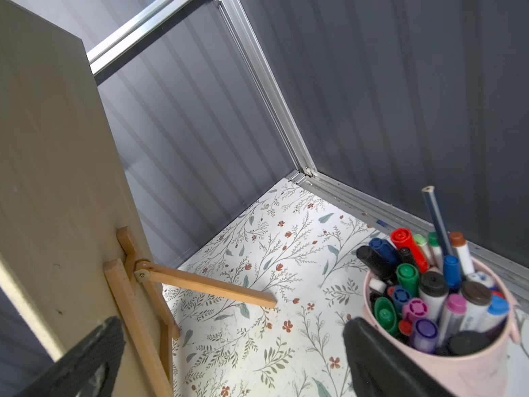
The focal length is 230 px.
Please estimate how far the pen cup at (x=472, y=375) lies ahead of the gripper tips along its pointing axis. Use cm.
3.1cm

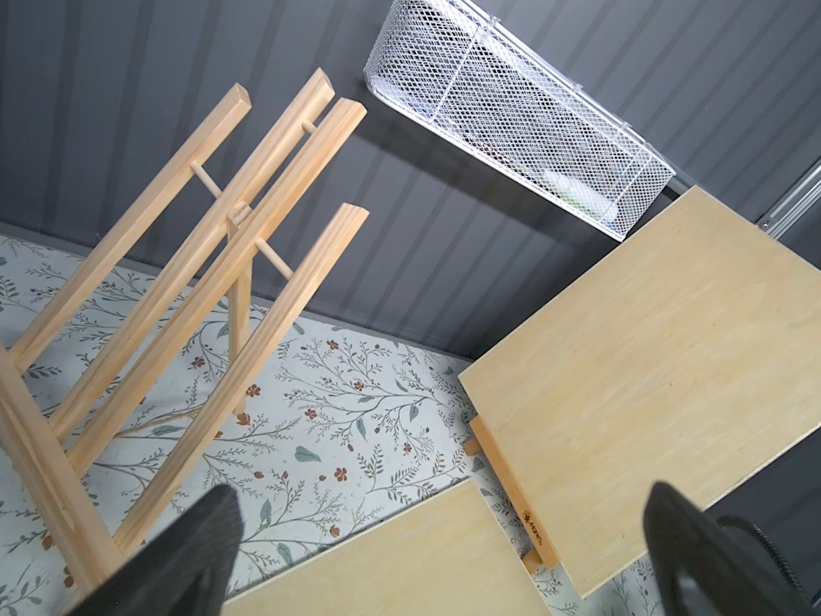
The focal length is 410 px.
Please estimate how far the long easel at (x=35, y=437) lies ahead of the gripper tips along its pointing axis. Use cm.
14.5cm

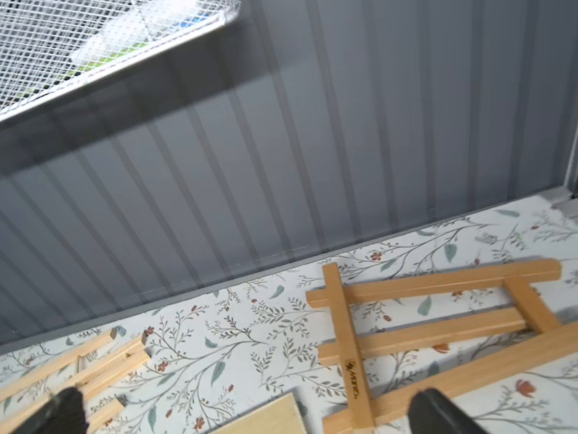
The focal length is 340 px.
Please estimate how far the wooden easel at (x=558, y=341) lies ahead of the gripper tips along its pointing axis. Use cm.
16.9cm

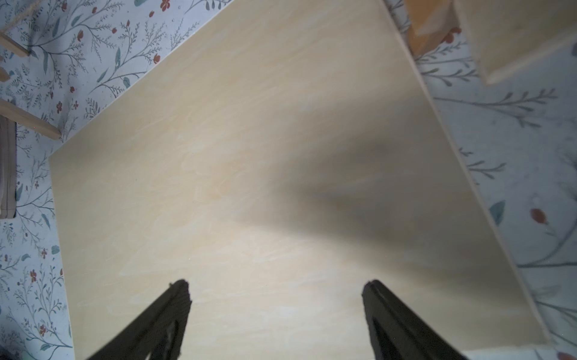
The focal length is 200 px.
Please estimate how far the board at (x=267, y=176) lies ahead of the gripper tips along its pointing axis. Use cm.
8.9cm

